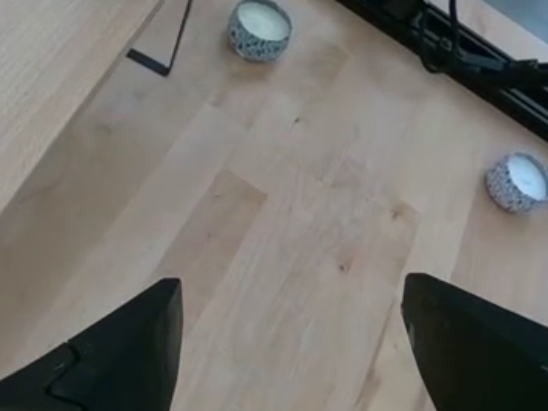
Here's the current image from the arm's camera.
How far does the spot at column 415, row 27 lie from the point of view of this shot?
Approx. 59.7 cm
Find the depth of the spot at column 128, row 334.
Approx. 7.6 cm
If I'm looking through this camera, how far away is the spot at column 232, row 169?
Approx. 44.1 cm
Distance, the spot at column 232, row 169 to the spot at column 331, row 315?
Approx. 15.0 cm
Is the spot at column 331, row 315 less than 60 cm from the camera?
Yes
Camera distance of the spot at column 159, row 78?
Approx. 45.4 cm
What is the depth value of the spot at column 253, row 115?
Approx. 47.5 cm
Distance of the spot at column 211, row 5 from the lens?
Approx. 51.7 cm
